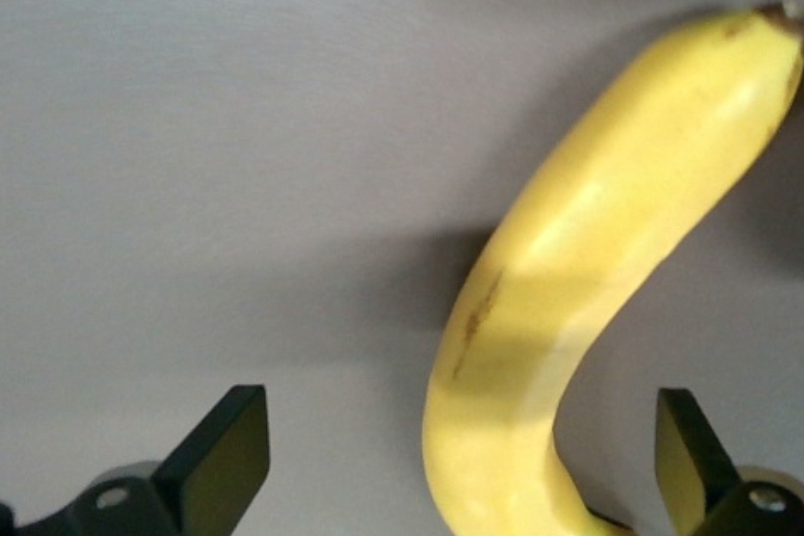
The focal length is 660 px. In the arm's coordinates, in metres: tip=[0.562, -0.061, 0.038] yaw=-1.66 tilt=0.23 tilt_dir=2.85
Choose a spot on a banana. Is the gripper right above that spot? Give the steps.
Banana: pixel (692, 111)
Going straight down, the gripper lands at: (463, 406)
Gap right in the picture: about 0.054 m
Gap up in the picture: about 0.076 m
Picture right, in the arm's axes = (cos(yaw), sin(yaw)) = (cos(-1.66), sin(-1.66)) = (-0.089, -0.996)
Picture up, in the arm's axes = (-sin(yaw), cos(yaw)) = (0.996, -0.089)
Move = gap right * picture right + gap up * picture up = 0.054 * (-0.089, -0.996) + 0.076 * (0.996, -0.089) = (0.071, -0.061) m
Target = tip + move = (0.562, -0.061) + (0.071, -0.061) = (0.633, -0.122) m
Length of the move = sqrt(0.071^2 + (-0.061)^2) = 0.094 m
Lined up (within 0.02 m)? 0.094 >= 0.02, so no
